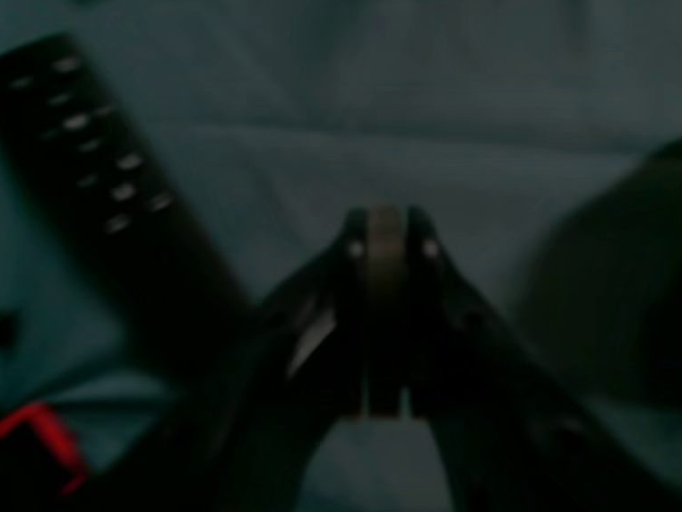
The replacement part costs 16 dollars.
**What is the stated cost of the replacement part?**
The replacement part costs 16 dollars.

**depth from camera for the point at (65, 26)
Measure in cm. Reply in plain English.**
23.0 cm or so.

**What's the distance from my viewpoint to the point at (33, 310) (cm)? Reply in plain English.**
Estimated at 20.4 cm.

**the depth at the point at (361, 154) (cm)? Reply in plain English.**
Its depth is about 22.7 cm.

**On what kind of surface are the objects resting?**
A wrinkled, greyish-teal surface

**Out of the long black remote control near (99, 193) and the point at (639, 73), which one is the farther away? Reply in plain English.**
That's the point at (639, 73).

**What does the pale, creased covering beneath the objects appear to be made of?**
Fabric or cloth

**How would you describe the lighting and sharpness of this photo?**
Very dark and blurry

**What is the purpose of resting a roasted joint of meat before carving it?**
Resting allows the juices to redistribute, so that the meat remains moist when it is carved.

